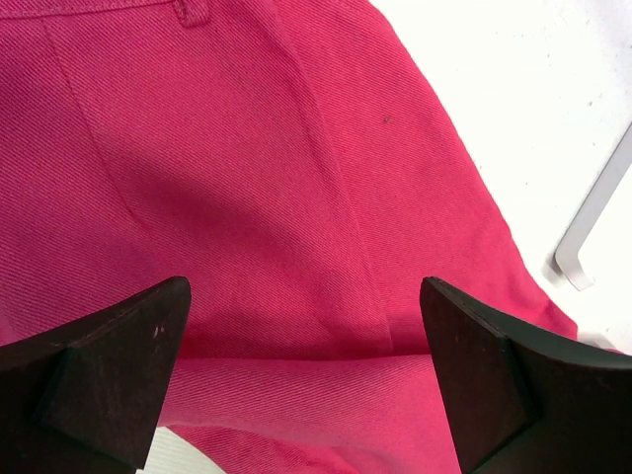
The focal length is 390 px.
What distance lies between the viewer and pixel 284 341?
22.7 centimetres

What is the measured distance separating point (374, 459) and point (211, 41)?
261 mm

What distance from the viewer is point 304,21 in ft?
0.66

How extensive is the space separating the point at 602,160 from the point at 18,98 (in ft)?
1.36

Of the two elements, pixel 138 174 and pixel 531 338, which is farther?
pixel 138 174

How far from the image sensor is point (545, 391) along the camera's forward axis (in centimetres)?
6.8

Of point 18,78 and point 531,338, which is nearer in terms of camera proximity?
point 531,338

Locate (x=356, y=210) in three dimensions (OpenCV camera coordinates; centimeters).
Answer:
(2.3, -1.9, 23.4)

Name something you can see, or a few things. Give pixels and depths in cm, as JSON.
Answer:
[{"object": "cloth", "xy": [257, 197], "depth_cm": 20.4}]

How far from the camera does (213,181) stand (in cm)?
19.4

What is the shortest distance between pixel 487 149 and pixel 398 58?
0.10 metres

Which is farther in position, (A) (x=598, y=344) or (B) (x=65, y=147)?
(A) (x=598, y=344)

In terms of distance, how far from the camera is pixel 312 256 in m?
0.22

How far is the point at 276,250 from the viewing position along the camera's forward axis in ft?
0.70

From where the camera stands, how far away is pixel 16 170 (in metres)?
0.16

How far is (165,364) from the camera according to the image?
0.416ft

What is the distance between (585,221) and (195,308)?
32.2cm

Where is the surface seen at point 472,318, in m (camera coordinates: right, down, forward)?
(0.040, 0.020, 0.099)
